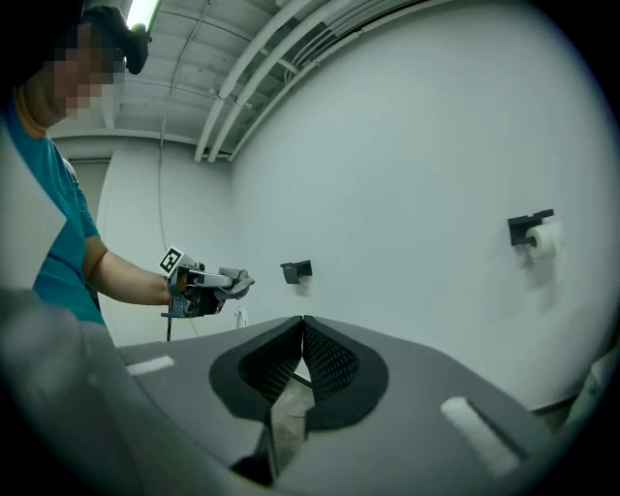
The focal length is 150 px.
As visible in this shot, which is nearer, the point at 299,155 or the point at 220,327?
the point at 299,155

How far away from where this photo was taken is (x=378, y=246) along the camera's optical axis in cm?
64.2

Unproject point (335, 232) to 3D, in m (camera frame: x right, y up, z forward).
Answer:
(0.150, 0.070, 0.792)

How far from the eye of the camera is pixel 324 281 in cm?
86.0

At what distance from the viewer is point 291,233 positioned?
3.366 feet

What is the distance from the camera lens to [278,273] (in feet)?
3.762

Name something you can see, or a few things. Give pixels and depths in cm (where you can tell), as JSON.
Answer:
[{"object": "paper roll holder", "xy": [518, 231]}, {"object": "cloth", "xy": [238, 282], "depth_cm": 29.6}]

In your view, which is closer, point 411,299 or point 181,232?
point 411,299

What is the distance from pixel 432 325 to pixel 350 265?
482 mm

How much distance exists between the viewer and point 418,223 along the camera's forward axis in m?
0.521

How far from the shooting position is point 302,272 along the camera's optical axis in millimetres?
907

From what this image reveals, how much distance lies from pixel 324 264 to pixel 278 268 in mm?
442

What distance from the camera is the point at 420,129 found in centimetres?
44.8

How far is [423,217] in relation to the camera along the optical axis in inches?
19.80

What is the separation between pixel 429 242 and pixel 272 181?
1152 mm

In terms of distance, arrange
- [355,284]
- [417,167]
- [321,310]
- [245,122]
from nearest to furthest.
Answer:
1. [417,167]
2. [355,284]
3. [321,310]
4. [245,122]

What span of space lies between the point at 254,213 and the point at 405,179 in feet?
4.111

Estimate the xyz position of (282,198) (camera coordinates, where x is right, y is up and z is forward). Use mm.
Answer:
(-198, 362, 1071)
